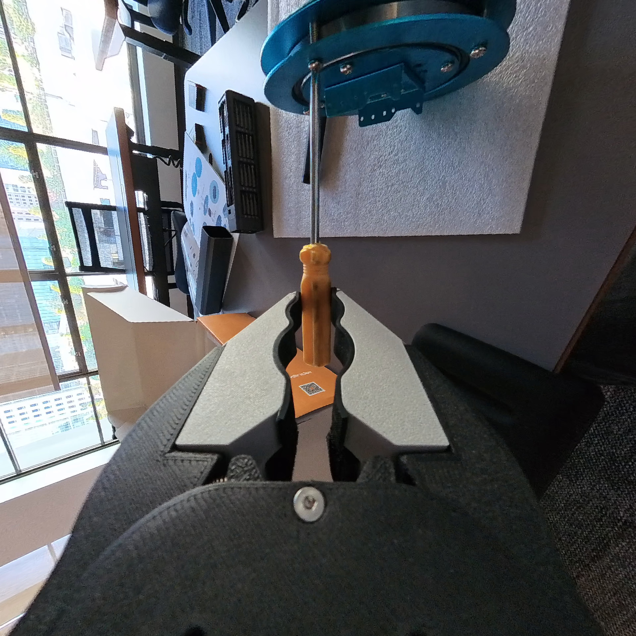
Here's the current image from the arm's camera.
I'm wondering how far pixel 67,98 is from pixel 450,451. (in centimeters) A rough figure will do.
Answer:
Approximately 380 centimeters.
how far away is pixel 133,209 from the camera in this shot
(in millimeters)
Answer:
Approximately 1155 millimeters.
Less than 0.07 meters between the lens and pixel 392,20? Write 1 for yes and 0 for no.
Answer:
0
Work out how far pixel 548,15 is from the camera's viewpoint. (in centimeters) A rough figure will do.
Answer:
Approximately 13 centimeters.
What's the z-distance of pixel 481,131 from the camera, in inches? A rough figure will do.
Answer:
Approximately 6 inches.
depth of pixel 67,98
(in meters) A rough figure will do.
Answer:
Approximately 2.38 meters.
